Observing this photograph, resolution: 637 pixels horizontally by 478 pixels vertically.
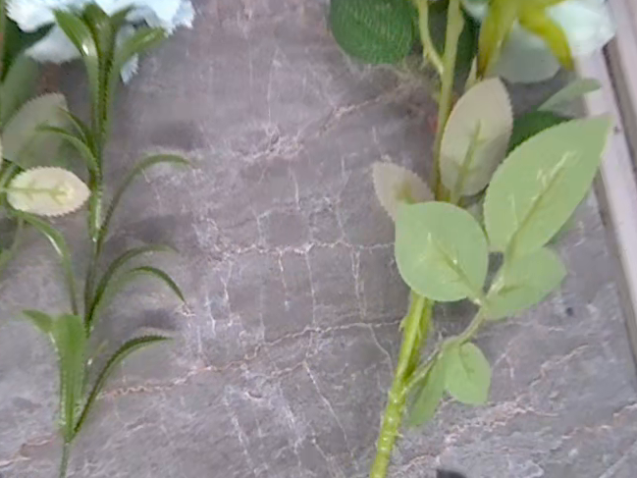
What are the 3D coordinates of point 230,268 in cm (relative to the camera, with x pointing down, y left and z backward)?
(1.0, 3.9, -28.2)

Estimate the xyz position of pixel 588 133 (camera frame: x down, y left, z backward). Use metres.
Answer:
(-0.034, -0.086, -0.233)

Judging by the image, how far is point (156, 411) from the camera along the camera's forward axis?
0.894ft

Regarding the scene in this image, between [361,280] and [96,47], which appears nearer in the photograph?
[96,47]

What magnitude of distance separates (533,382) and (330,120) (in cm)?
12.8

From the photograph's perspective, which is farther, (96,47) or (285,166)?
(285,166)

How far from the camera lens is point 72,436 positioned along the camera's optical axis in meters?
0.252

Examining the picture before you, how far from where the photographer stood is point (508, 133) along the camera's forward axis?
0.244 metres

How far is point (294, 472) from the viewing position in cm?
27.7

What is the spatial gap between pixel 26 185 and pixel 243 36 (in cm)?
11.7

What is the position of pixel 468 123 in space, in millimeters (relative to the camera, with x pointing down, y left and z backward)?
(-40, -51, -244)

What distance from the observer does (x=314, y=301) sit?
28.5 cm

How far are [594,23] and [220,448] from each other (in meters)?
0.213

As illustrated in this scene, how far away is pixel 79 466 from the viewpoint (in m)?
0.267

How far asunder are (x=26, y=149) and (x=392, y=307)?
0.523 feet

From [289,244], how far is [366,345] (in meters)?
0.049

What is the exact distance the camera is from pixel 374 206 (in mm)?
292

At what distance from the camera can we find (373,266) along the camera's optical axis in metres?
0.289

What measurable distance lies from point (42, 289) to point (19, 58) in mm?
92

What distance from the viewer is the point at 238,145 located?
28.7 cm
